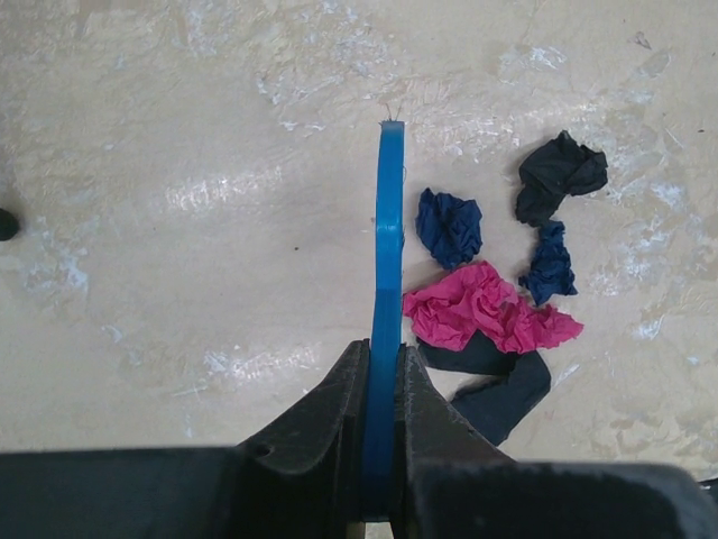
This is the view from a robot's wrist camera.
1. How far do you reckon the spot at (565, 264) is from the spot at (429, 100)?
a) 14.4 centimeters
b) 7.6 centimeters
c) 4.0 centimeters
a
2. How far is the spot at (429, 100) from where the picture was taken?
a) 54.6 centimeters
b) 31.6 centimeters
b
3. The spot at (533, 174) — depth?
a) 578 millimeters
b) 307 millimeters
b
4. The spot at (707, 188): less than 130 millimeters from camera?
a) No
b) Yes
a
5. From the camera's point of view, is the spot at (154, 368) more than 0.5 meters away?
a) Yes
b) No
b
